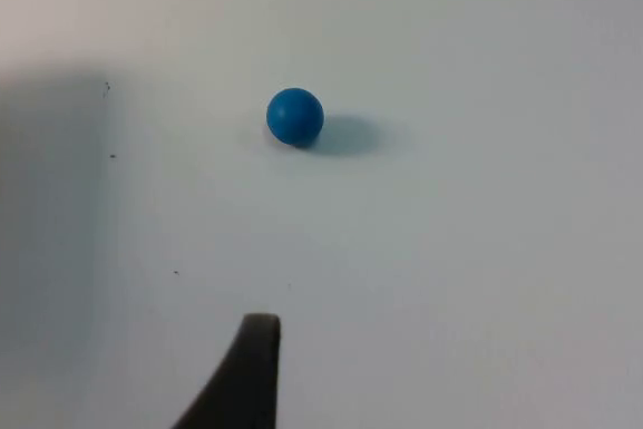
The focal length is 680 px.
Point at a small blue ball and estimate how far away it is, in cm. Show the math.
Location: (294, 115)
Edges: (295, 88), (295, 146)
Size in the image = 146 - 88 = 58 px
Physical size ≈ 4.3 cm
Depth = focal length × physical size / size in the image = 680 × 4.3 / 58 = 50.4 cm
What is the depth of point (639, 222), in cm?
47.1
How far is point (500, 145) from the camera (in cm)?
52.1
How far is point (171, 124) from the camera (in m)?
0.545
